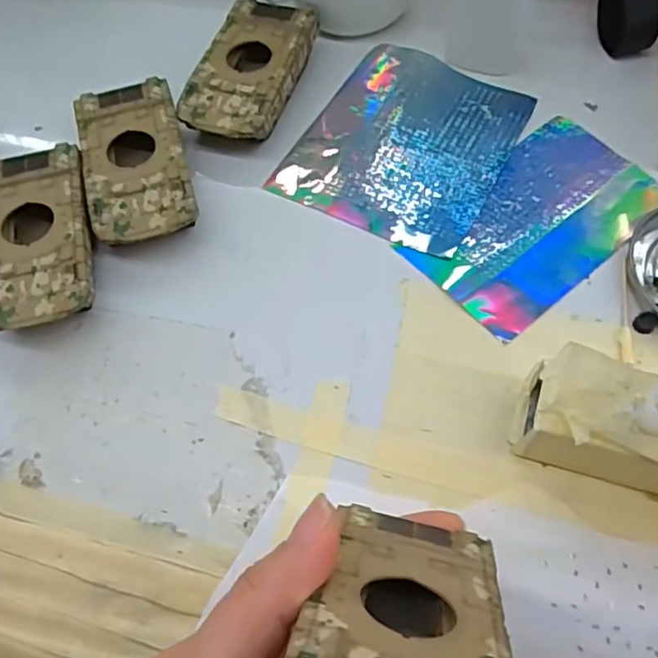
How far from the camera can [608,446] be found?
0.209 meters

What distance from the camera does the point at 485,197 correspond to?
30.2 cm

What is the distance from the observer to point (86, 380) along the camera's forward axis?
268 mm

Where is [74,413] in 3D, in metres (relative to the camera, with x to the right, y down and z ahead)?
(-0.111, 0.037, 0.260)

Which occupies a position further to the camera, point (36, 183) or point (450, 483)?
point (36, 183)

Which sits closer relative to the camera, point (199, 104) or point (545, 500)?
point (545, 500)

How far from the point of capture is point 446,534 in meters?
0.187

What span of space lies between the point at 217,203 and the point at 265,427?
0.124 m

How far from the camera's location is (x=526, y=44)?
1.156ft

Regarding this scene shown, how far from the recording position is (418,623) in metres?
0.145

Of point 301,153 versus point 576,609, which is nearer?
point 576,609

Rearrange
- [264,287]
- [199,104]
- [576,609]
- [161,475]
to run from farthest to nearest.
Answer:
[199,104] > [264,287] > [161,475] > [576,609]

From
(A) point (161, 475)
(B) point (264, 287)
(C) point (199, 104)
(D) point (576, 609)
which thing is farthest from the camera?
(C) point (199, 104)

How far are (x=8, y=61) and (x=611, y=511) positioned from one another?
1.821 feet

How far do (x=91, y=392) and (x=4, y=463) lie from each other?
4.4 centimetres

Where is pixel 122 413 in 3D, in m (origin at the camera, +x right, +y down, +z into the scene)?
(-0.089, 0.037, 0.259)

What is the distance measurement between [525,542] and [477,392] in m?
0.062

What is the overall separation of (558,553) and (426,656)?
11.1 cm

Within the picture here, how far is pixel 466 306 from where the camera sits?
0.273 metres

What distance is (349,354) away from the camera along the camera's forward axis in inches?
10.51

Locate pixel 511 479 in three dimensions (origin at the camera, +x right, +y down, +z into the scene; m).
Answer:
(0.072, 0.059, 0.236)

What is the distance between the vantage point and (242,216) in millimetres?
304

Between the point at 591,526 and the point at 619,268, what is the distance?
4.70 inches
